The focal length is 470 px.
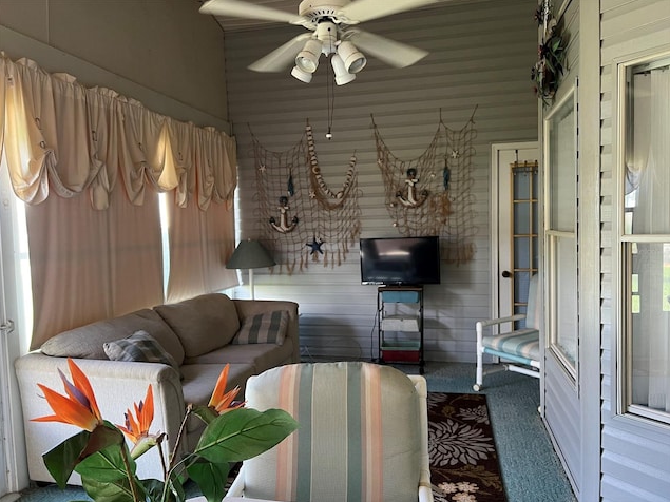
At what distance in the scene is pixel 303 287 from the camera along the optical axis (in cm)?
522

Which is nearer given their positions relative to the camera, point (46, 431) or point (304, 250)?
point (46, 431)

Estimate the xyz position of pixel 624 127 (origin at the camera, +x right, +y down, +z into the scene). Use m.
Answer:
(1.20, -0.51, 1.97)

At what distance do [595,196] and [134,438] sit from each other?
2.05 metres

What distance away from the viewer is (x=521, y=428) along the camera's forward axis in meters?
3.30

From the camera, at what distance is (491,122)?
4674 mm

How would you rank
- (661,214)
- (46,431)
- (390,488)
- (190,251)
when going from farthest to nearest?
(190,251) > (46,431) > (661,214) > (390,488)

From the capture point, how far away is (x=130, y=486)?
780 mm

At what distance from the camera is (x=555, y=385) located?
292 cm

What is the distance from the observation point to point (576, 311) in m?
2.45

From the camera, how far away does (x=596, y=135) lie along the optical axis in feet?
6.80

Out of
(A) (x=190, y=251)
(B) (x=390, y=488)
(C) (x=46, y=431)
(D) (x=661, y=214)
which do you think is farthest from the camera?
(A) (x=190, y=251)

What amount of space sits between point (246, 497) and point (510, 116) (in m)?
4.27

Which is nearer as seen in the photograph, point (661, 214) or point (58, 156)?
point (661, 214)

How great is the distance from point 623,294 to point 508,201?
283 cm

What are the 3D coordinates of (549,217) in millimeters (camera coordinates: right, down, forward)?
(1397, -217, 3099)

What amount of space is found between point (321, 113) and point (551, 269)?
2.97 meters

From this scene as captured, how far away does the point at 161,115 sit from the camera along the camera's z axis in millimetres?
3984

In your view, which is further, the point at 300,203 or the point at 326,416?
the point at 300,203

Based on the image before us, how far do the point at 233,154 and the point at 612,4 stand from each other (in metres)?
3.94

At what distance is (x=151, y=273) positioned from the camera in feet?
12.6

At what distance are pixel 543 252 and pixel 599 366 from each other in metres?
1.19

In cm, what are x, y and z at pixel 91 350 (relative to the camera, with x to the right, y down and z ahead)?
(-144, 59, 279)
